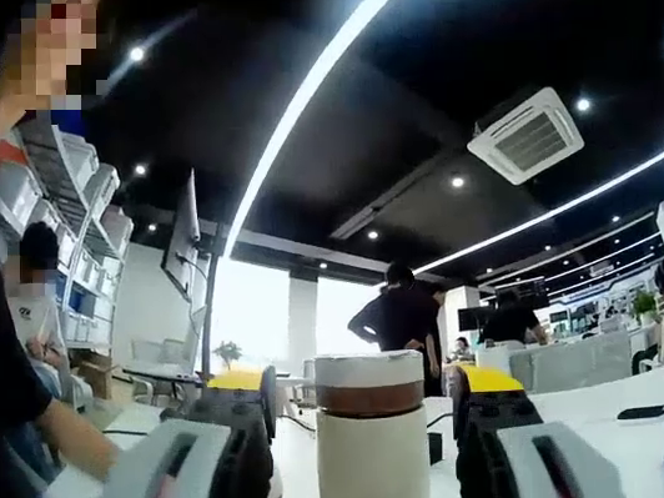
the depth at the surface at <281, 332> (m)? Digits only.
4.661

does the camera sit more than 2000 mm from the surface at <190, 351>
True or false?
False.

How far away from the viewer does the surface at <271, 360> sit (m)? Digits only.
4.331

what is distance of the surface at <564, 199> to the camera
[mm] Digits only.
2734

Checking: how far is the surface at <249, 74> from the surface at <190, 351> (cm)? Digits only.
211.7

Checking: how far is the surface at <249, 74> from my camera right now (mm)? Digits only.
1810

